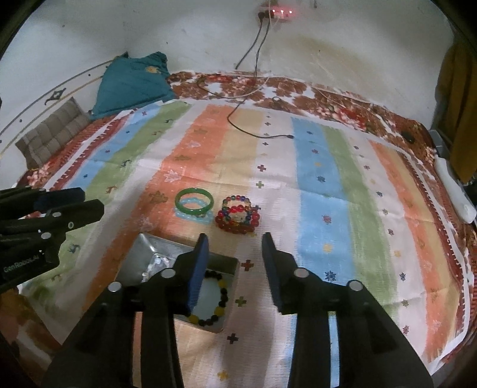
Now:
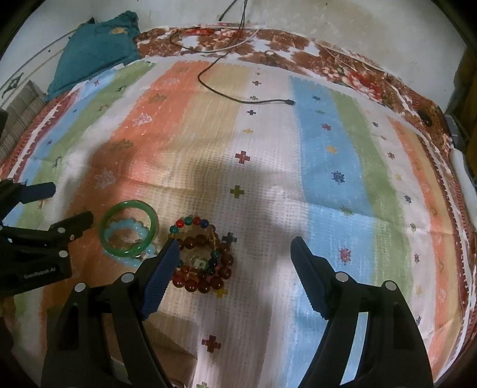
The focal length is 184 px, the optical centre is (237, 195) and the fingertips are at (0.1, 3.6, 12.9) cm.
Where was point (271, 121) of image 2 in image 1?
[278, 149]
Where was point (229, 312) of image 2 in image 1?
[257, 246]
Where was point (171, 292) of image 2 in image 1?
[222, 235]
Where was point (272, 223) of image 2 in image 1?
[281, 199]
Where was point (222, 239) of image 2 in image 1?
[253, 207]
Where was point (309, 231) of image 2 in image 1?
[302, 203]
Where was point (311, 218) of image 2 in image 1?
[303, 197]
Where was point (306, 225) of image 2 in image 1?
[300, 200]
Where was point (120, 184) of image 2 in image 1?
[185, 180]
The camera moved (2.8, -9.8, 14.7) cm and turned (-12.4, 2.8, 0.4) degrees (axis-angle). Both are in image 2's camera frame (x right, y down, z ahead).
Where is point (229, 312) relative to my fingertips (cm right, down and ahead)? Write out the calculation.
Same point in image 1: (257, 246)
Lens distortion: too large to triangulate
Estimated depth: about 15.3 cm
Right of the camera: about -0.9 cm
Down from the camera: about 11.5 cm
From the fingertips = (right, down, depth) - fingertips = (-0.9, 11.5, 15.3) - (0.1, 3.6, 12.9) = (-1.0, 7.9, 2.4) cm
If I closed now, would that point be between the fingertips? no
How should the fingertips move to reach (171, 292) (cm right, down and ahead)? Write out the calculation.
Same point in image 1: (222, 235)
Lens distortion: too large to triangulate
Estimated depth: about 15.9 cm
Right of the camera: about -6.7 cm
Down from the camera: about 9.9 cm
From the fingertips = (right, down, depth) - fingertips = (-6.7, 9.9, 15.9) - (0.1, 3.6, 12.9) = (-6.8, 6.3, 3.0) cm
If I closed now, would that point be between the fingertips? no
